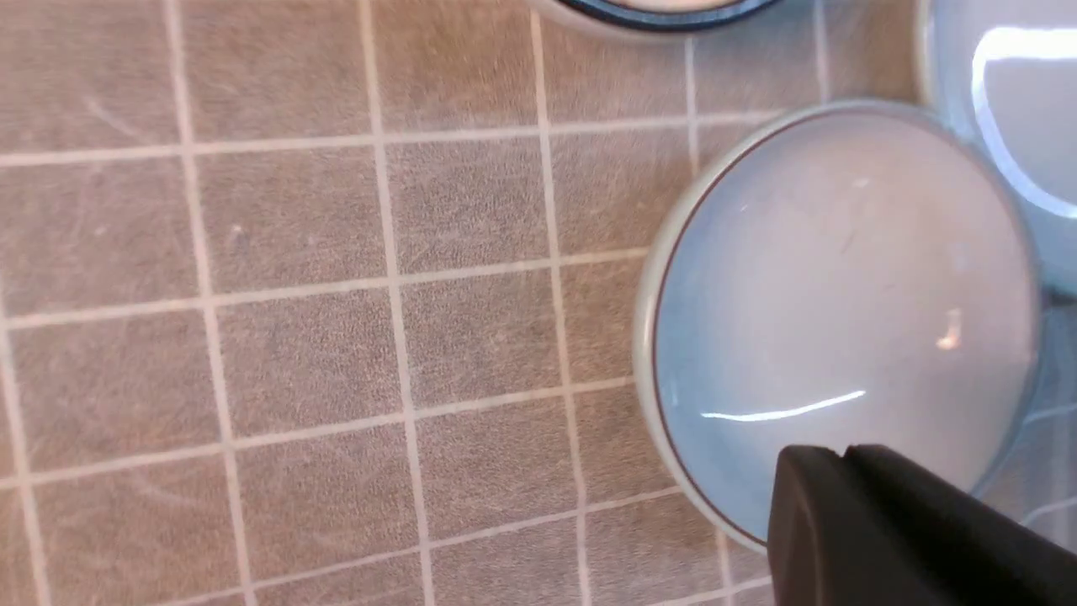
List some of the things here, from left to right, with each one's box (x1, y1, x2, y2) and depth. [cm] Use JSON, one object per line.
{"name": "light blue plate", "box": [634, 101, 1040, 549], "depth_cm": 23.9}
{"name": "light blue plate", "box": [919, 0, 1077, 295], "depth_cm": 26.1}

